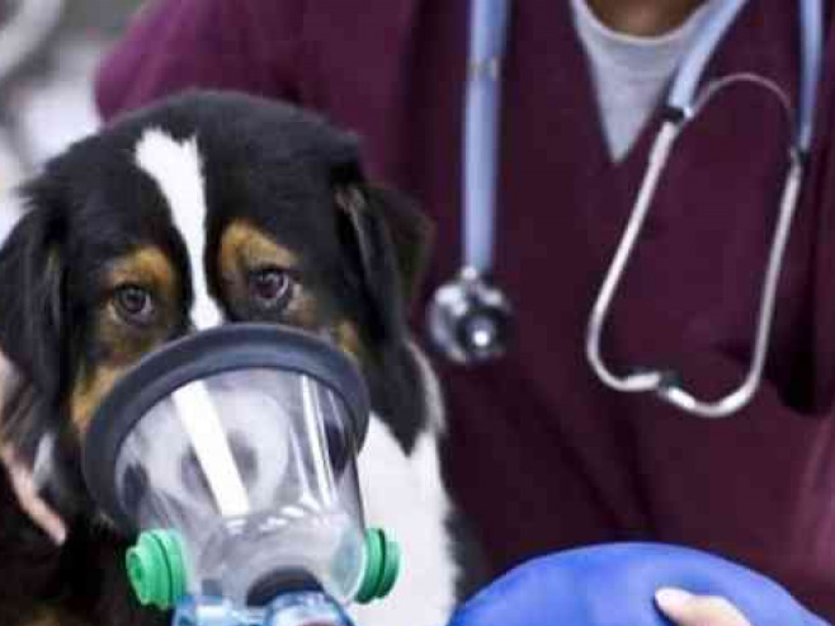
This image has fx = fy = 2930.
Which of the two, the stethoscope chest piece or the green valve connector near x=378, y=566, is further from the camera?
=> stethoscope chest piece
how far away is the clear plastic mask near x=244, y=462 from the camera in this shot
Report lengths in m.
=> 1.21
Which is farther away in this picture, the point at x=315, y=281 or the point at x=581, y=494?
=> point at x=581, y=494
